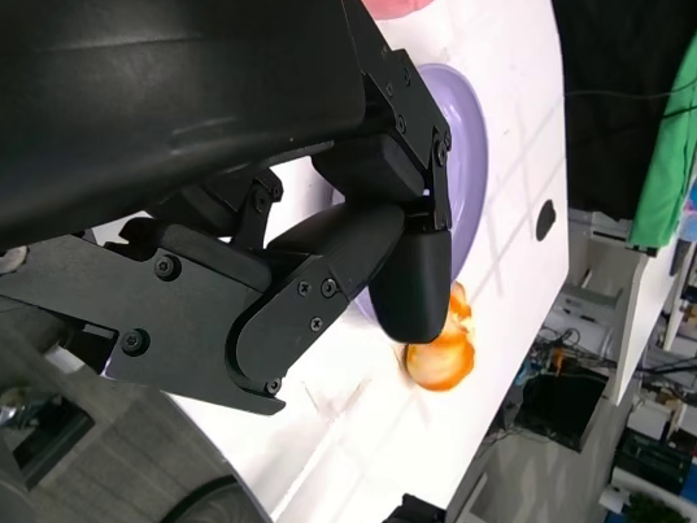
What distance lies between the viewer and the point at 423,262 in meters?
0.15

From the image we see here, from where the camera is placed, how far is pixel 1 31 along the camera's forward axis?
5.2 cm

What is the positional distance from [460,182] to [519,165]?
0.525ft

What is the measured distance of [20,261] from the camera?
69 millimetres

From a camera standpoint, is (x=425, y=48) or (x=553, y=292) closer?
(x=425, y=48)

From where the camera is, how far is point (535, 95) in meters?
0.56

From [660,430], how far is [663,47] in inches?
198.01

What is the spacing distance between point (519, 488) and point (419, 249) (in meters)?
3.38

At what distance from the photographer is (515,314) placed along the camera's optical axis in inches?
27.84

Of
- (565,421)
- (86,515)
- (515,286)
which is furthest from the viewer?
(565,421)

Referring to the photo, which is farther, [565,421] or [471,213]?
[565,421]

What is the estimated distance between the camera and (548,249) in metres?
0.75

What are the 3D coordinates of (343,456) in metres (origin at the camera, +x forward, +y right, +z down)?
(0.449, -0.004, 0.170)

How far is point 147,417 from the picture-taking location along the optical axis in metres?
1.02

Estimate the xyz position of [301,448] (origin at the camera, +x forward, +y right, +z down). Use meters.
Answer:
(0.399, -0.036, 0.144)

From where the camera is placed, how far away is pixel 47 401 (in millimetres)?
869

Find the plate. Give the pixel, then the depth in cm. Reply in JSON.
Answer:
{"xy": [461, 145], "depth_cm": 44.1}

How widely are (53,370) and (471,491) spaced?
2182 millimetres
